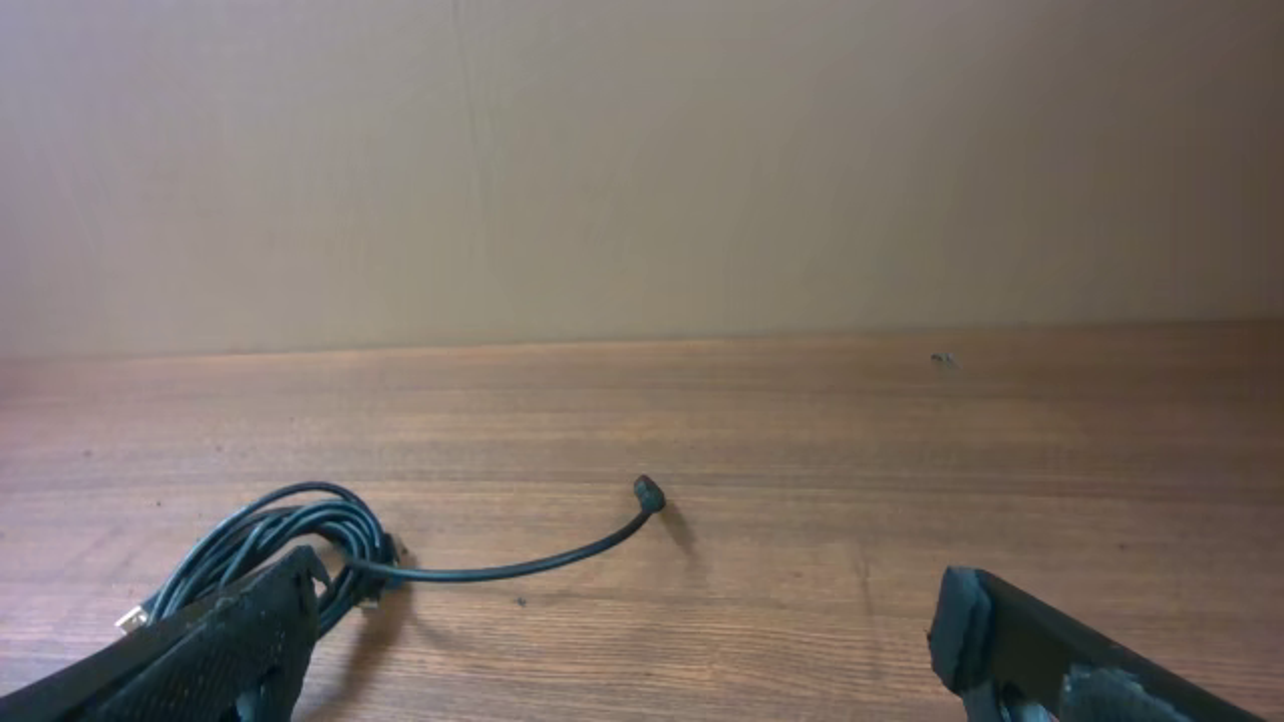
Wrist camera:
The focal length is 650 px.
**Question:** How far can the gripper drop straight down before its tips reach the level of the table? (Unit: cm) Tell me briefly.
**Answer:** The drop is 18.6 cm.

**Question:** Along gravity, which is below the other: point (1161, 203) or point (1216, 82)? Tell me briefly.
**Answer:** Point (1161, 203) is lower.

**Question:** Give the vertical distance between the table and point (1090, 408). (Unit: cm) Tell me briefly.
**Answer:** Its height is 0.0 cm.

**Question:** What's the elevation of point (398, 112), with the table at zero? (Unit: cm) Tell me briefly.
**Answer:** It's 22.6 cm up.

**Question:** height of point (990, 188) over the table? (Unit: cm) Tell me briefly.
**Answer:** It's 12.7 cm up.

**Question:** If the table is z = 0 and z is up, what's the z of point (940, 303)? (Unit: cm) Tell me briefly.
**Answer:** It's 2.4 cm up.

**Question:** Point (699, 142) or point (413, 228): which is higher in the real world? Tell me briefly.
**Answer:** It's point (699, 142).

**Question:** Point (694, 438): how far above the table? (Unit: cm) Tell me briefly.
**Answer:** It's 0.0 cm up.

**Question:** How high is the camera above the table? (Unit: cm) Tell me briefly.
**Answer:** The camera is at 25.8 cm.

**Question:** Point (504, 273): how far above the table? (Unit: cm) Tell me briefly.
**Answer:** Its height is 7.3 cm.

